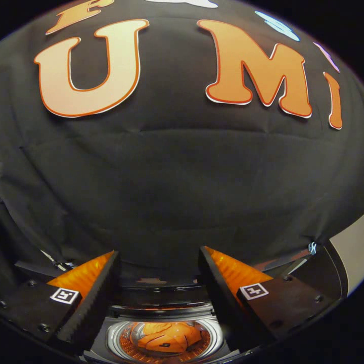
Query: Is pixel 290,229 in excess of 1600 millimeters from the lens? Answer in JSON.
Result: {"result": false}
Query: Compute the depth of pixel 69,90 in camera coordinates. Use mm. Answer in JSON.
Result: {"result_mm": 275}
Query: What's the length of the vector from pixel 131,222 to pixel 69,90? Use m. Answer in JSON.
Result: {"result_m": 0.496}
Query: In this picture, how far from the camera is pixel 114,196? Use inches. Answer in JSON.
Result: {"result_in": 18.0}
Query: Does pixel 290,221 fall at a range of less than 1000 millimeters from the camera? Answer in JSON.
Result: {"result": true}
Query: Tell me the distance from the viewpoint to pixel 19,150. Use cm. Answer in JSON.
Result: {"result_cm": 32.0}
